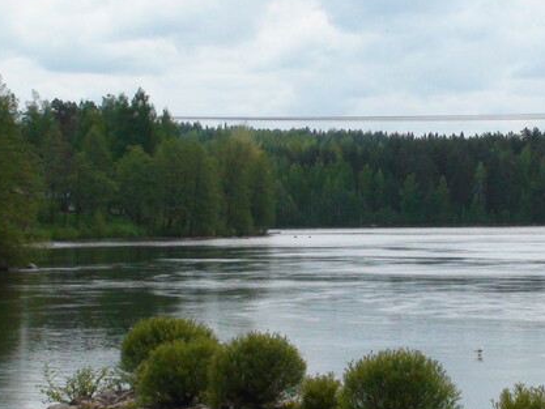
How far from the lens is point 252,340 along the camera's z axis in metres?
19.9

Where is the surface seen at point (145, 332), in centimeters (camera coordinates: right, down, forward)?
(-274, 279, 2453)

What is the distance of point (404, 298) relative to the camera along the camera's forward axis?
169 feet

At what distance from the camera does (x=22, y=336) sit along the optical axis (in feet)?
126

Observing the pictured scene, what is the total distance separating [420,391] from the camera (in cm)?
1645

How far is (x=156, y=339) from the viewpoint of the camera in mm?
24506

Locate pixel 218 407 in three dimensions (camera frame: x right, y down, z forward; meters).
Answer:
(-0.94, 3.56, 19.74)

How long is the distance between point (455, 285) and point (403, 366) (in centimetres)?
4376

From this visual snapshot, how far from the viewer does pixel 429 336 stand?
3624 centimetres

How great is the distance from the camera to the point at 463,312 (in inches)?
1731

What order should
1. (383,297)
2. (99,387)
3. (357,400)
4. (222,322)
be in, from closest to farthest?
(357,400) → (99,387) → (222,322) → (383,297)

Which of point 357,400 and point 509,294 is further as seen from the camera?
point 509,294

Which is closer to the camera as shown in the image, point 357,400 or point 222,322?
point 357,400

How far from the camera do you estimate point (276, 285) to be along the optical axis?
6125cm

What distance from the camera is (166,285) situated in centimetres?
6168

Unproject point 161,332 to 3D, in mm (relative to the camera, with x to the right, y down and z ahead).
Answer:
(-2404, 2785, 24504)

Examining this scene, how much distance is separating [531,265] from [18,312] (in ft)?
139

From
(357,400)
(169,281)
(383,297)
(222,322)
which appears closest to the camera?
(357,400)

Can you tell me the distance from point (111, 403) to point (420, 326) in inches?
737

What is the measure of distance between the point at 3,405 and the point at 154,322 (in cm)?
368

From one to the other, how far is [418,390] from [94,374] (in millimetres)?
11526

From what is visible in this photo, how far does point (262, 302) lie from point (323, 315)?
688 centimetres
